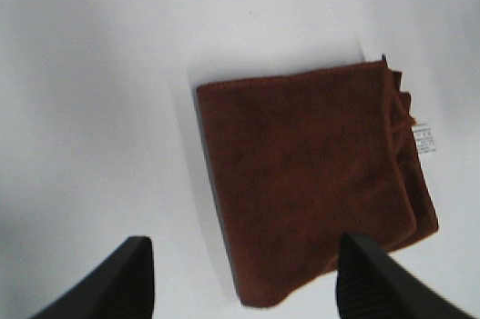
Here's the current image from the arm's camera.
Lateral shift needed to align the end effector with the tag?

right: 148 millimetres

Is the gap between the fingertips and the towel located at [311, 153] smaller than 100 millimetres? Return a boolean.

false

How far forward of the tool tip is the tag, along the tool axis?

242 millimetres

